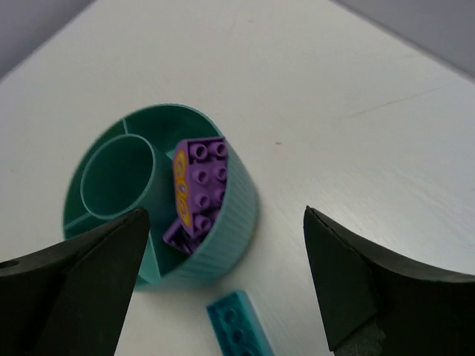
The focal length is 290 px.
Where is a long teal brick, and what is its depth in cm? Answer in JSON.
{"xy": [241, 326], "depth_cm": 22.9}
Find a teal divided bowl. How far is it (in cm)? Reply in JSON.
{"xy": [239, 216], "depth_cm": 21.4}
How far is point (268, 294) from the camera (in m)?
0.25
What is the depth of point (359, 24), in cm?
32.2
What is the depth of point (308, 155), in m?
0.28
